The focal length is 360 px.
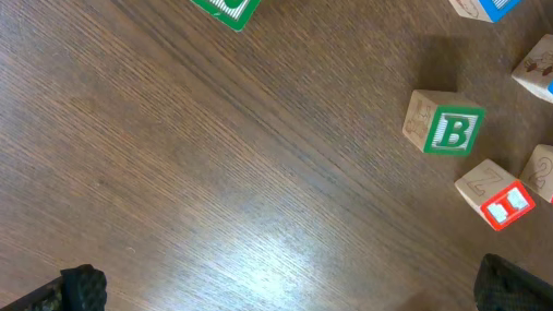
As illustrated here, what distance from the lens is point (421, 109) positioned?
208 mm

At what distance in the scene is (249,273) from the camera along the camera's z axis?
27.6cm

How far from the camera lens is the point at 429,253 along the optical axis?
0.932 ft

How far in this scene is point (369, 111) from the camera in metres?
0.22

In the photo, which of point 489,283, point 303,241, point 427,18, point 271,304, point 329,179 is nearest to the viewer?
point 489,283

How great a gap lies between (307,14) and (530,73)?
138mm

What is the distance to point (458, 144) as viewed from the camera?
0.20 meters

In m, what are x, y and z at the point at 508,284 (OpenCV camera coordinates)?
(0.050, 0.028, 0.074)

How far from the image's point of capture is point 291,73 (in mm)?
208

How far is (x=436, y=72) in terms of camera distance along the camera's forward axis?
21.6 centimetres

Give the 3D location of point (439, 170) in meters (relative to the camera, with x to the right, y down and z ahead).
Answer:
(0.115, 0.011, 0.248)

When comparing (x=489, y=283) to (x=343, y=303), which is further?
(x=343, y=303)

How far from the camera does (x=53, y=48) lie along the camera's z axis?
191 mm

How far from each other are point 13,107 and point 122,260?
0.12 meters

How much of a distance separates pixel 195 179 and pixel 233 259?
0.244 ft

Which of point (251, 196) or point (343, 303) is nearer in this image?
point (251, 196)

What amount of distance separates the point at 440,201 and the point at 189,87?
0.639 feet

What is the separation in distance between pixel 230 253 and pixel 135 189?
0.276ft

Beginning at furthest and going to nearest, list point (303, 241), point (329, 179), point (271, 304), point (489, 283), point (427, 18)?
point (271, 304), point (303, 241), point (329, 179), point (427, 18), point (489, 283)

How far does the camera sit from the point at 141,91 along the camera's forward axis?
0.673ft

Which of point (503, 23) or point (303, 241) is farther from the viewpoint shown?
point (303, 241)

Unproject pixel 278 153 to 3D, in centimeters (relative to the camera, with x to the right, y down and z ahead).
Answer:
(0.1, -0.1, 23.1)
